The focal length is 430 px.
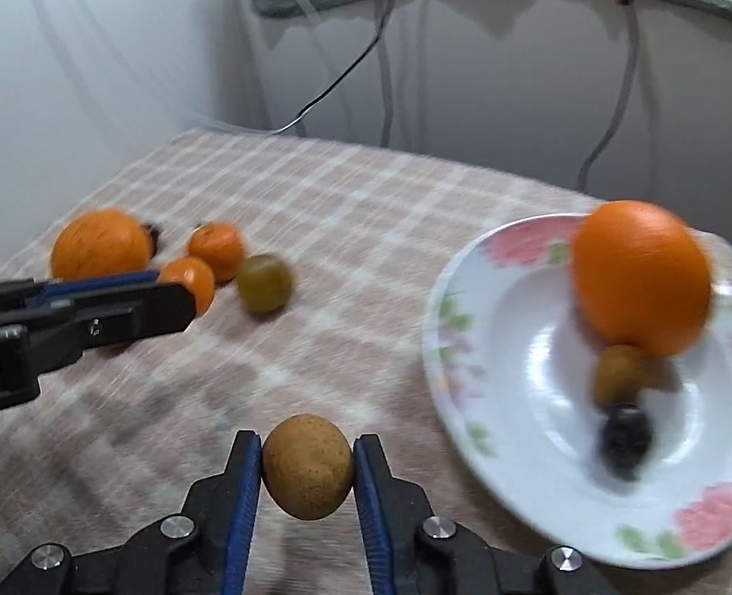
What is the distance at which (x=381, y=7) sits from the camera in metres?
0.415

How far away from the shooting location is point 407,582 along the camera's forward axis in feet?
0.215

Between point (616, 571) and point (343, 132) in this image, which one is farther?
point (343, 132)

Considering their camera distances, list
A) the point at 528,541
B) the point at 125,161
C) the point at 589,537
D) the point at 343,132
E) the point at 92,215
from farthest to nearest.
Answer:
the point at 343,132 > the point at 125,161 > the point at 92,215 > the point at 528,541 > the point at 589,537

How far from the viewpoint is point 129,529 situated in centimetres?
13.8

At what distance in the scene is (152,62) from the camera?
16.77 inches

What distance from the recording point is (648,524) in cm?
10.7

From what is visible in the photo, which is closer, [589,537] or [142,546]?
[142,546]

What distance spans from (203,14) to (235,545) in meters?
0.613

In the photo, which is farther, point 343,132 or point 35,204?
point 343,132

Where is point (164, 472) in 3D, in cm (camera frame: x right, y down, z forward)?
(-8.6, 7.5, 16.0)

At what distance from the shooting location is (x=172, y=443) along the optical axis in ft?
0.559

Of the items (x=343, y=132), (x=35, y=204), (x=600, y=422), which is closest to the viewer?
(x=600, y=422)

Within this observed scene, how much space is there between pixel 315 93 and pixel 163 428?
0.511 meters

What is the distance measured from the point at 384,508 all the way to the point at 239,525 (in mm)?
31

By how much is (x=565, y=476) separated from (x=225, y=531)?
125 millimetres

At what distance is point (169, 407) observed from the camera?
18.5 cm

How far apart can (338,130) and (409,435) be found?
0.505m

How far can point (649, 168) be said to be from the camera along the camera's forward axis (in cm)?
37.4

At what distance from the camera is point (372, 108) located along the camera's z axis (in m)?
0.523

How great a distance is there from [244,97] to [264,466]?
603mm

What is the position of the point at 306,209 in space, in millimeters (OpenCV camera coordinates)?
(-42, -64, 305)

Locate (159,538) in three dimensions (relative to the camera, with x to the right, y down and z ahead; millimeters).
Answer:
(-38, 45, 64)
